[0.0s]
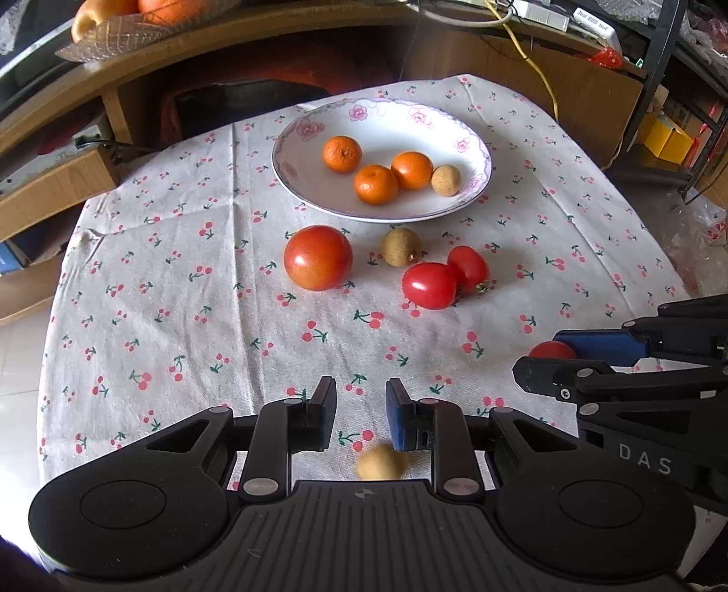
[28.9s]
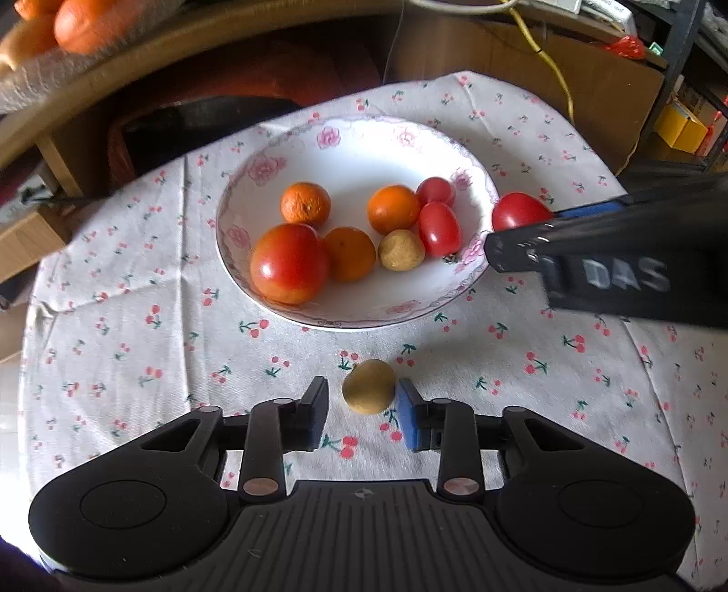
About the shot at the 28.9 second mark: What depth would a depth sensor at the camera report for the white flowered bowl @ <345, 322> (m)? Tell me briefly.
Looks like 0.172 m.
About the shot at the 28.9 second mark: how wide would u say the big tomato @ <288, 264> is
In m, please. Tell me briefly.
Approximately 0.042 m.
